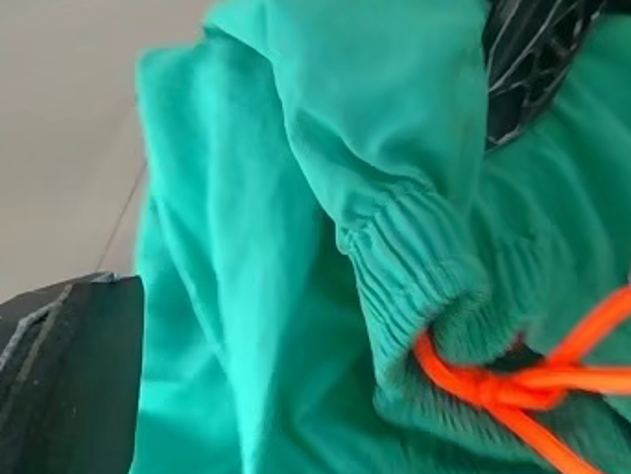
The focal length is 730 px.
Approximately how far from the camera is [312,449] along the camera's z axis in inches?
5.66

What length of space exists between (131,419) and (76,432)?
2.3cm

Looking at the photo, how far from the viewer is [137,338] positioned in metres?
0.098

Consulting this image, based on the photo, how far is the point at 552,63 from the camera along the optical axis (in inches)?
8.24

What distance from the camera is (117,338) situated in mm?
87

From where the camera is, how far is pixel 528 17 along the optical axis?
20.7cm

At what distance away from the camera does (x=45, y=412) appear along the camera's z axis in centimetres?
6.5

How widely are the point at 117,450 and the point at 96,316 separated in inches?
0.71

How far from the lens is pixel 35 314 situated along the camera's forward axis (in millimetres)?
75

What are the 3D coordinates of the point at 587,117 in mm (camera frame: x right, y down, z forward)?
(78, -34, 208)

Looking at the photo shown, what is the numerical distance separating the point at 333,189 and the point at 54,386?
8.4 centimetres

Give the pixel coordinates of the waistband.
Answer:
(460, 364)

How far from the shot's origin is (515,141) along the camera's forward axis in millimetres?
201

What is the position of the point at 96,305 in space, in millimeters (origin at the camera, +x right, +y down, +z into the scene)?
(-24, 8, 80)
